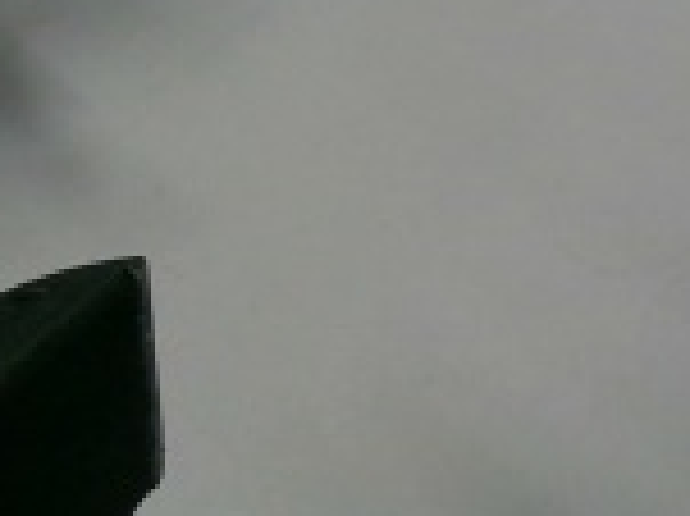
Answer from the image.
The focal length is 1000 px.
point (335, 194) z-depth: 25.7 centimeters
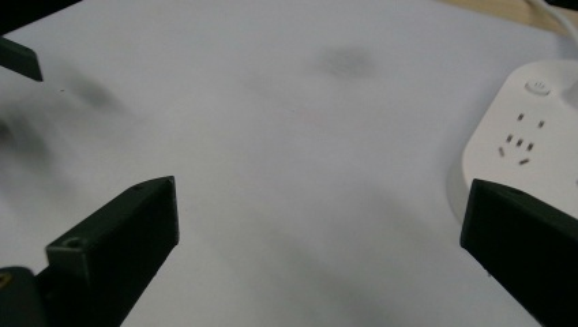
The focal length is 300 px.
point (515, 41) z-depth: 30.0 centimeters
